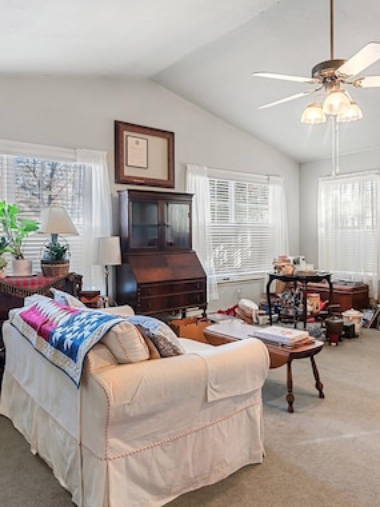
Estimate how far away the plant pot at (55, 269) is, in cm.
373.8
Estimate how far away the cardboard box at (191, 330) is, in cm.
355.9
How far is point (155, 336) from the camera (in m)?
1.97
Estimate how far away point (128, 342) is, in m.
1.80
